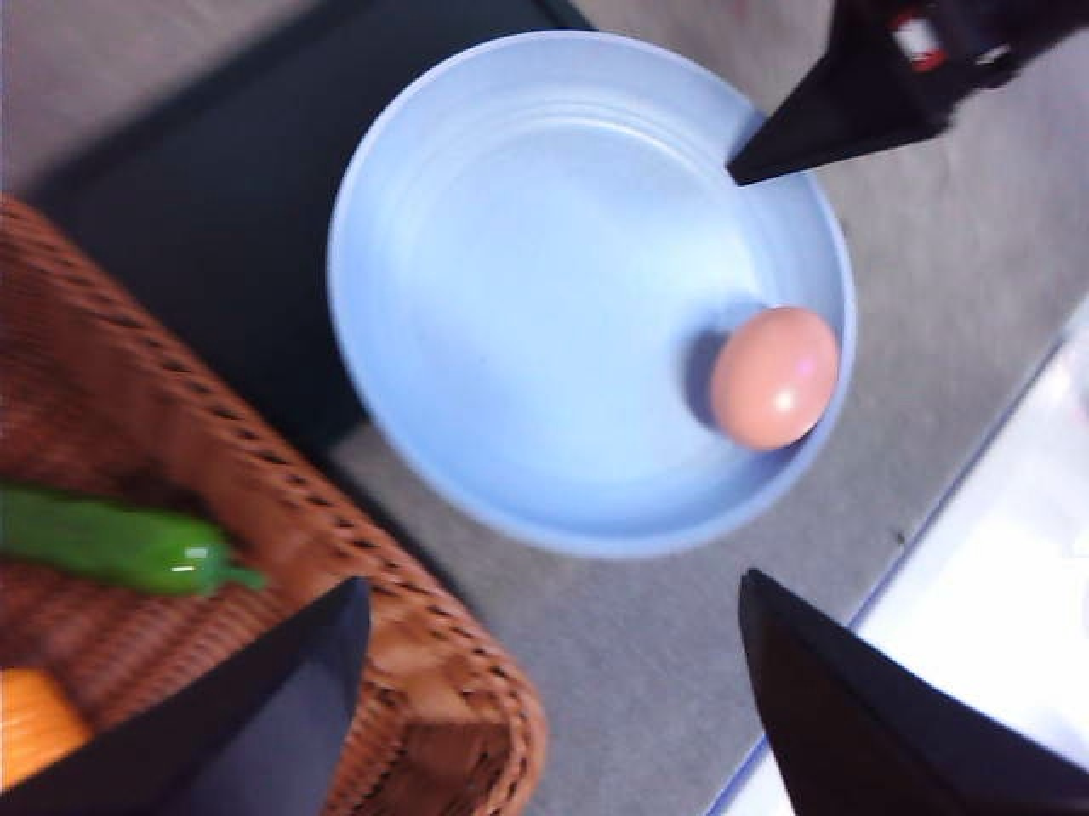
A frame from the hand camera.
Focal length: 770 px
**Give me the width of the egg, please. Measure in centimetres. Return JSON.**
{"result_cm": 4.5}

**Between the basket at (114, 412) and the egg at (776, 366), what's the distance? Measure in centimetres. Return JSON.**
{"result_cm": 25.3}

**So how far away from us is the basket in this picture? Measure in centimetres. Return JSON.**
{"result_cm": 30.1}

